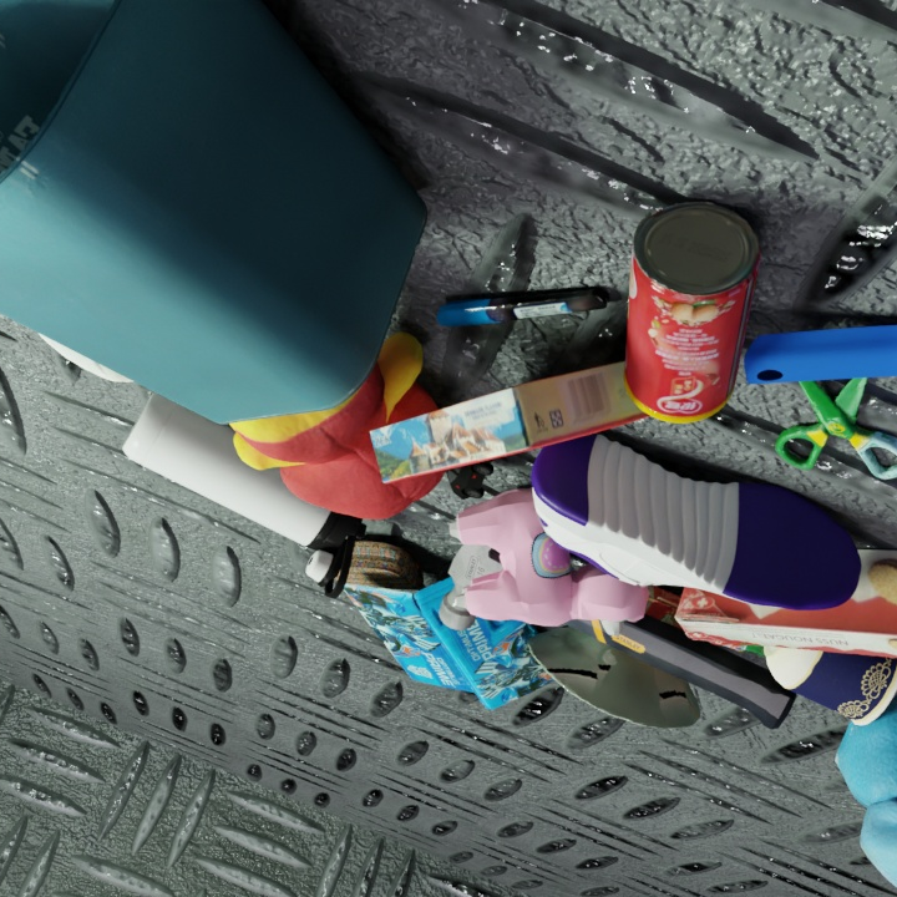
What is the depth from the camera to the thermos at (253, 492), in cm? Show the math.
Opposite edges: (135, 421), (347, 566)
True size across the line of sight ~ 23.3 cm
Apparent size = sqrt((347 - 135)**2 + (566 - 421)**2) = 257 px
Focal length ~ 1140 px
Depth = focal length * true size / apparent size = 1140 * 23.3 / 257 = 103.4 cm
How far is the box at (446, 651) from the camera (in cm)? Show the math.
Opposite edges: (345, 584), (526, 695)
True size across the line of sight ~ 21.9 cm
Apparent size = sqrt((526 - 345)**2 + (695 - 584)**2) = 212 px
Depth = focal length * true size / apparent size = 1140 * 21.9 / 212 = 117.8 cm
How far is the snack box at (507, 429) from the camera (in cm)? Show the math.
Opposite edges: (377, 457), (628, 390)
True size across the line of sight ~ 16.7 cm
Apparent size = sqrt((628 - 377)**2 + (457 - 390)**2) = 260 px
Depth = focal length * true size / apparent size = 1140 * 16.7 / 260 = 73.2 cm
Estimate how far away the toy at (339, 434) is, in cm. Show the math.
Opposite edges: (235, 451), (422, 349)
True size across the line of sight ~ 15.1 cm
Apparent size = sqrt((422 - 235)**2 + (451 - 349)**2) = 213 px
Depth = focal length * true size / apparent size = 1140 * 15.1 / 213 = 80.8 cm
